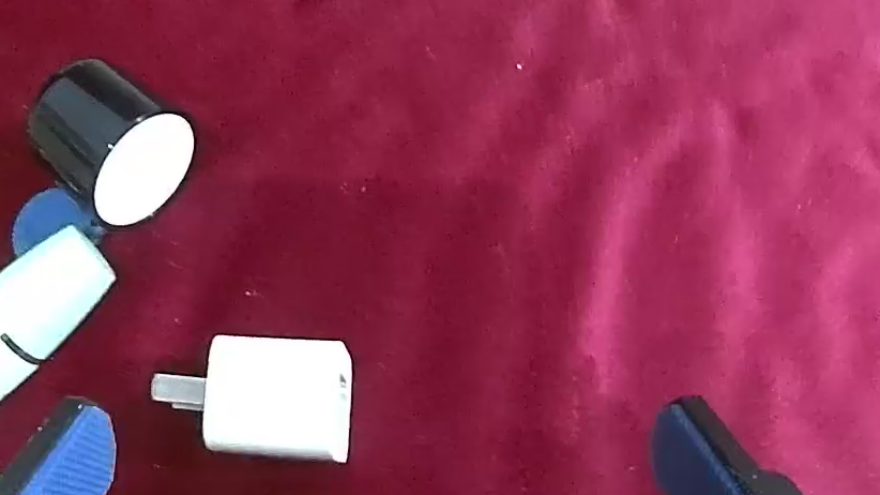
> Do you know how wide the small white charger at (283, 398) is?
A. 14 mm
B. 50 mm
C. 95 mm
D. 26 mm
D.
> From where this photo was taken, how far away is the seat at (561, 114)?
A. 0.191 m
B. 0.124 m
A.
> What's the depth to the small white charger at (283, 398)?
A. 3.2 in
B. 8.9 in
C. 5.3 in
C.
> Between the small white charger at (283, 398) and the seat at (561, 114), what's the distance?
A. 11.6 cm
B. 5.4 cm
A.
